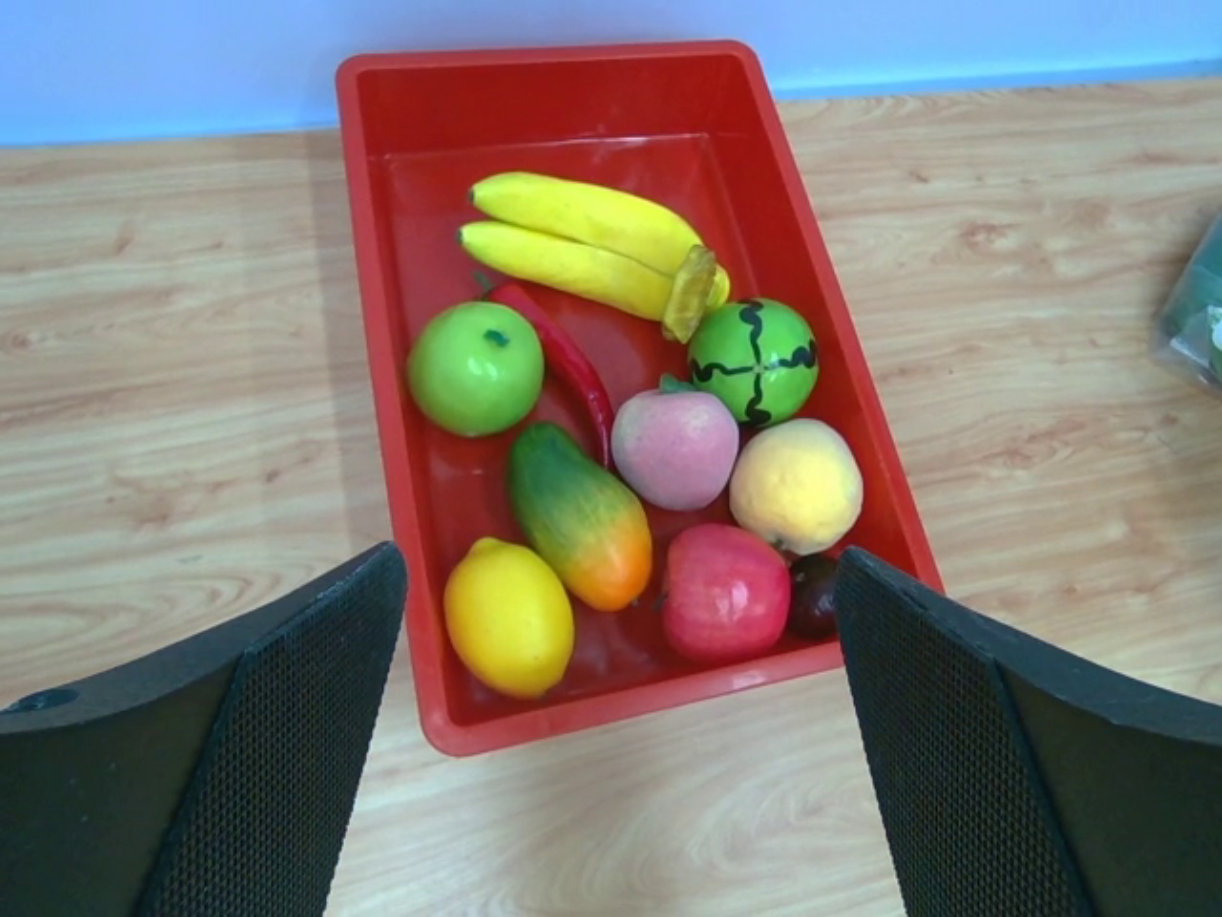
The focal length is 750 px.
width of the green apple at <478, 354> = 0.08 m.
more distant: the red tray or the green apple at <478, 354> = The red tray.
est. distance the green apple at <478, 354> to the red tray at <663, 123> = 0.28 m.
